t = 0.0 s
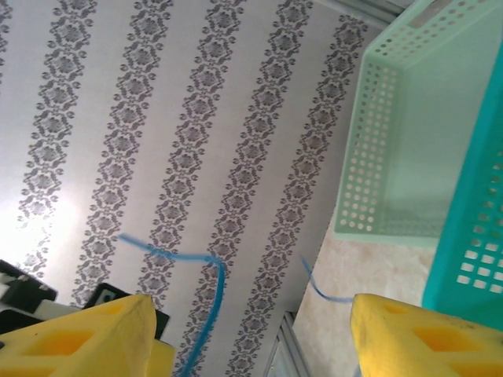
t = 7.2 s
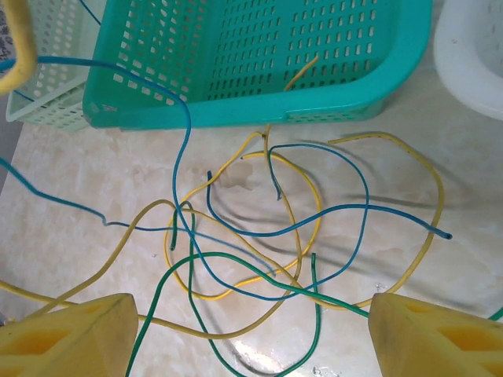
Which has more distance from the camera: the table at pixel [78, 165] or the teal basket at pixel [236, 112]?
The table.
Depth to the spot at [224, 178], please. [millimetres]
304 mm.
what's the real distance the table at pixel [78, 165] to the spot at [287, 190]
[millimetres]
337 mm.
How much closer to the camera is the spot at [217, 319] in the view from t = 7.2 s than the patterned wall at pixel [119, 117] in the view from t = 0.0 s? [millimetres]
357 mm.
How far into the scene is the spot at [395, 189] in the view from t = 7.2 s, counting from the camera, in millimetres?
222 mm.
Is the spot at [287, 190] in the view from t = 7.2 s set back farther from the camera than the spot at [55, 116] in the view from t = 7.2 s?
No.
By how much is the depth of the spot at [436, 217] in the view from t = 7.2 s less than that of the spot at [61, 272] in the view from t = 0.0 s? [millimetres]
478 mm.
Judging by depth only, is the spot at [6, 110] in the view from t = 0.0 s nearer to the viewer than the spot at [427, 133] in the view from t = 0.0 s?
No.
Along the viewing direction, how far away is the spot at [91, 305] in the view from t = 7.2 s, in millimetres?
82 mm.
